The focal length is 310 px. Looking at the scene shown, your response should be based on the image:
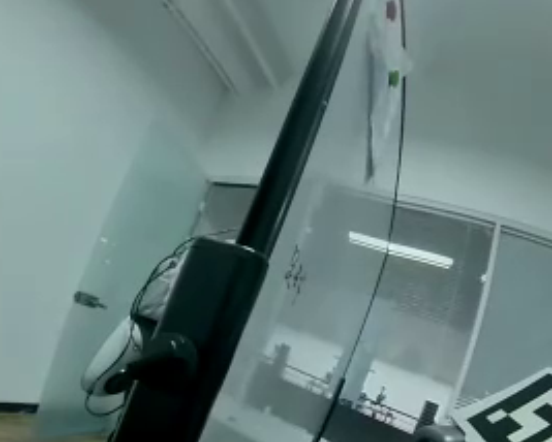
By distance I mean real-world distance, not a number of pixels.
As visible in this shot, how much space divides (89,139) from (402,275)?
2188 millimetres

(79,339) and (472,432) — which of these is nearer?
(472,432)

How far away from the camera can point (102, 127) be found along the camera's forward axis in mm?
2002

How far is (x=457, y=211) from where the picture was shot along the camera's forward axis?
79.13 inches

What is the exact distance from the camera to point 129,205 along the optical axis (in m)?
2.16

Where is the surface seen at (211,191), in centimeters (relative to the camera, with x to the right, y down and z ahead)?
(-55.4, -27.8, 281.2)

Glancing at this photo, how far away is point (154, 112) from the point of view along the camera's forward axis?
2.38 m

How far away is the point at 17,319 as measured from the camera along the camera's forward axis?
57.27 inches

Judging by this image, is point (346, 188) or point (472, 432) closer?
point (472, 432)

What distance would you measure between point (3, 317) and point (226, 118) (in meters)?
2.54

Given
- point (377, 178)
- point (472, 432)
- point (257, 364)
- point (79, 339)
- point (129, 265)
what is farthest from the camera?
point (129, 265)

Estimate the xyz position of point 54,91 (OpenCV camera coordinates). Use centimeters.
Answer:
(-129.0, -90.5, 169.4)

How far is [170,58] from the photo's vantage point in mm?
2510

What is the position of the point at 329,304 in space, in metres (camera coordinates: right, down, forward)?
(0.071, 0.103, 0.396)

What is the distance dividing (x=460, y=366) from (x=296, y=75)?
8.898 feet

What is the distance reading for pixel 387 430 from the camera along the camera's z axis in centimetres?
152.8

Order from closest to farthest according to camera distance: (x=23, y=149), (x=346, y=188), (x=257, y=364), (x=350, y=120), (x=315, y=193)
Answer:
(x=257, y=364)
(x=315, y=193)
(x=350, y=120)
(x=346, y=188)
(x=23, y=149)

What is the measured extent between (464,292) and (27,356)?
2.80 meters

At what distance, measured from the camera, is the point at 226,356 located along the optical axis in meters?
0.12

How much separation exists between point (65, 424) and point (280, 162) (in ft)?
8.16

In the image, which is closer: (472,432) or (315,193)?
(472,432)

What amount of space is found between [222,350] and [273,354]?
0.411 ft

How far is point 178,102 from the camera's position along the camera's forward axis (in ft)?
8.51
